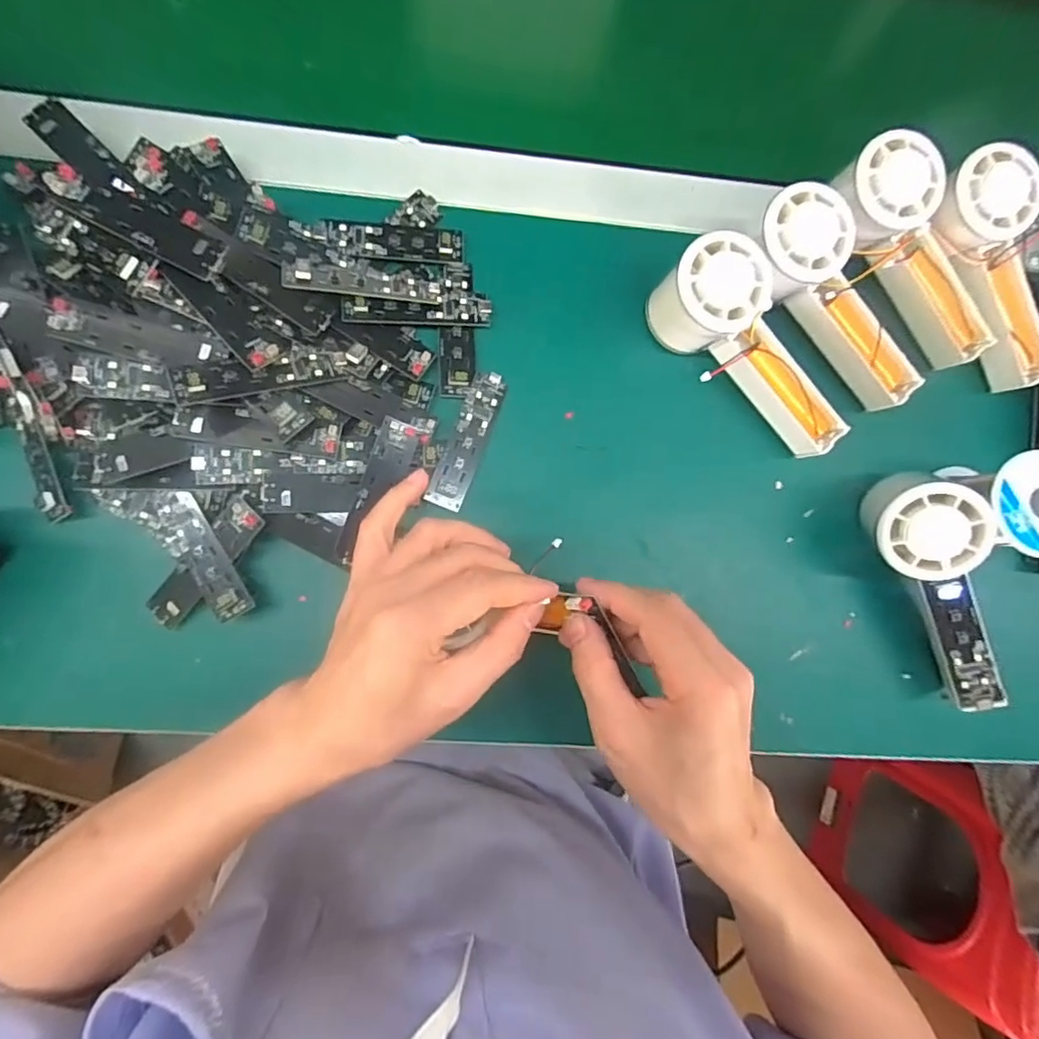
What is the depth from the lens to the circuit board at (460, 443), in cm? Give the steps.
Edge pixels: (496, 373), (439, 508)
Physical span across the line of sight ≈ 9.3 cm
Span in pixels = √((496 - 439)² + (508 - 373)²) = 147 px
Focal length ≈ 570 px
Depth = focal length × physical span / span in pixels = 570 × 9.3 / 147 = 36.1 cm
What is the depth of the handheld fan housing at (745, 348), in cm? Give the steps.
Edge pixels: (663, 278), (848, 431)
Physical span across the line of sight ≈ 15.0 cm
Span in pixels = √((848 - 663)² + (431 - 278)²) = 240 px
Depth = focal length × physical span / span in pixels = 570 × 15.0 / 240 = 35.6 cm
